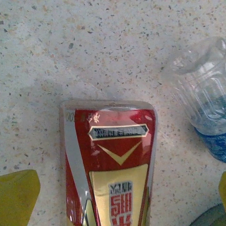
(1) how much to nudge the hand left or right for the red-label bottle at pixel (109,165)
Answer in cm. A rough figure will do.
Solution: 1 cm left.
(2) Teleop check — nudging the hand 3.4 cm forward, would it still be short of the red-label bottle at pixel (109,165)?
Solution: No
